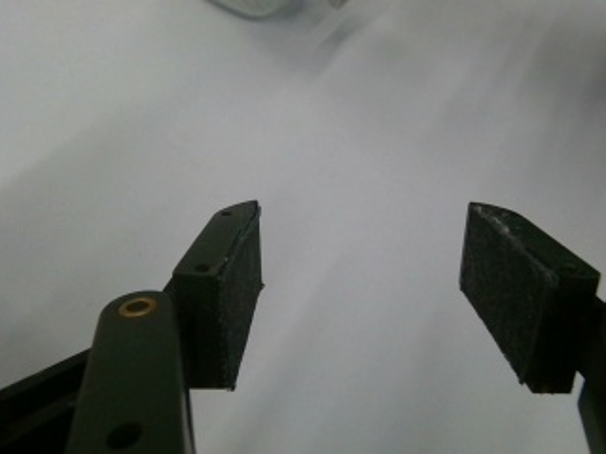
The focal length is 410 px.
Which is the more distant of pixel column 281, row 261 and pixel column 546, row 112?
Pixel column 546, row 112.
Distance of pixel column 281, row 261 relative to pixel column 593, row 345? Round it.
0.13 m.
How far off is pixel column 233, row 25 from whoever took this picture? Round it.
0.25 m.
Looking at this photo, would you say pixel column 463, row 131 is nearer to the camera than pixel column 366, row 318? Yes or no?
No.
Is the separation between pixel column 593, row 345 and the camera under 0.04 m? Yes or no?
No.
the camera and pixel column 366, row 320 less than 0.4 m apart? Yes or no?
Yes.
